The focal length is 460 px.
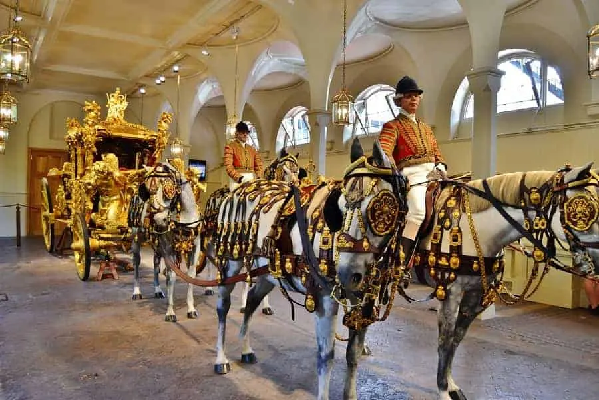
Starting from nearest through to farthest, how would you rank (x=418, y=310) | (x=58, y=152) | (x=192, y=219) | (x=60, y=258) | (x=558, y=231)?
(x=558, y=231) → (x=192, y=219) → (x=418, y=310) → (x=60, y=258) → (x=58, y=152)

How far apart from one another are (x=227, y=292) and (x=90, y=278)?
18.6 feet

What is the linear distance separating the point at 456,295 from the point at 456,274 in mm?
156

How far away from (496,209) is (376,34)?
9.15 m

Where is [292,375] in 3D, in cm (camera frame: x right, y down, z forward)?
(-6, 156, 410)

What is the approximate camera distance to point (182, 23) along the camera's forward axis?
37.6 ft

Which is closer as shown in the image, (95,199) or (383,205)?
(383,205)

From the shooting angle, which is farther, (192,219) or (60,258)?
(60,258)

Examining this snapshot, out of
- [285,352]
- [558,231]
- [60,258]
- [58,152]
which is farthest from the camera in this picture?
[58,152]

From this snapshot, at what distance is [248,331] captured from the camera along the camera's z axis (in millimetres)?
4410

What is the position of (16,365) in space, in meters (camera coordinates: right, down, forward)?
(-2.60, 1.52, 4.24)

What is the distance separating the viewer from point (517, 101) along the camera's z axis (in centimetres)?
1044

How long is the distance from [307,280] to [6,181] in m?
18.2

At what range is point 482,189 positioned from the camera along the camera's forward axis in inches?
136

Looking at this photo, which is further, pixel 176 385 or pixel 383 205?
pixel 176 385

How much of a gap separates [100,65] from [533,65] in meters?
13.0

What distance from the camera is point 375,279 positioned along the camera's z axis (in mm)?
2646

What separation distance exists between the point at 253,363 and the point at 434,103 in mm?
9349

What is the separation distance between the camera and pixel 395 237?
2615mm

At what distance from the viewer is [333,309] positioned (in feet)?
9.63

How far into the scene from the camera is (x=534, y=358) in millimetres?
4844

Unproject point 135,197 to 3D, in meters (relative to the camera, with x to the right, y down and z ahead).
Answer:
(-2.65, -0.05, 7.44)

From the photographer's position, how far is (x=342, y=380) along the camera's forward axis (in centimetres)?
400
